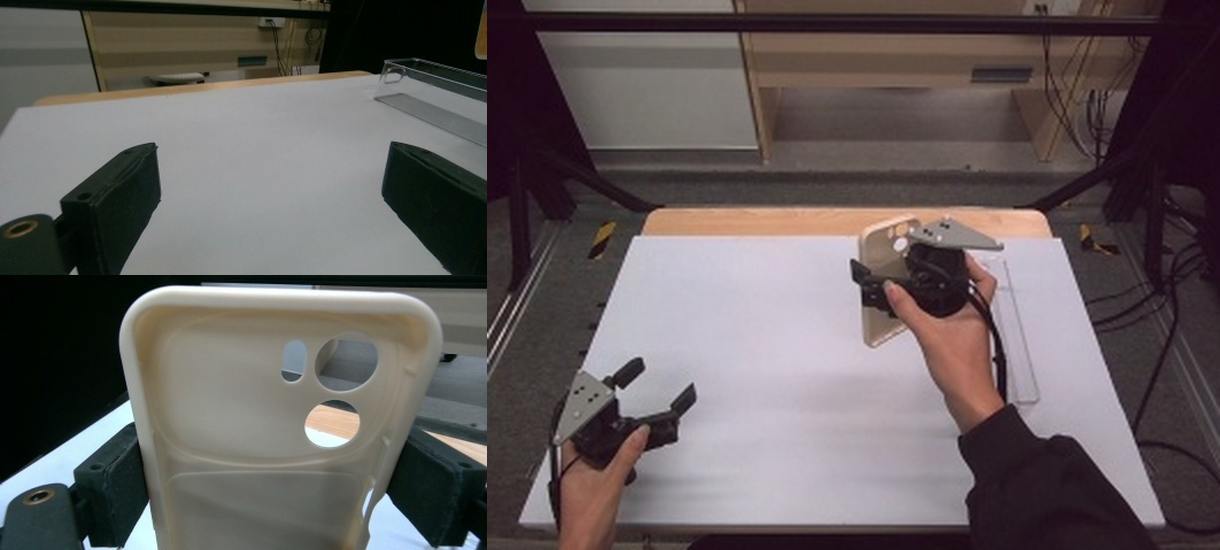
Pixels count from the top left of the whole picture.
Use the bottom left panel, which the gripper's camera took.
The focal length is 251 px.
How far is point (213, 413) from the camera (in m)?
0.08
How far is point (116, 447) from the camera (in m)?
0.07
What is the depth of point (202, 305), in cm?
6.1
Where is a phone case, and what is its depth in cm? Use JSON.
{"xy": [274, 447], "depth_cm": 8.2}
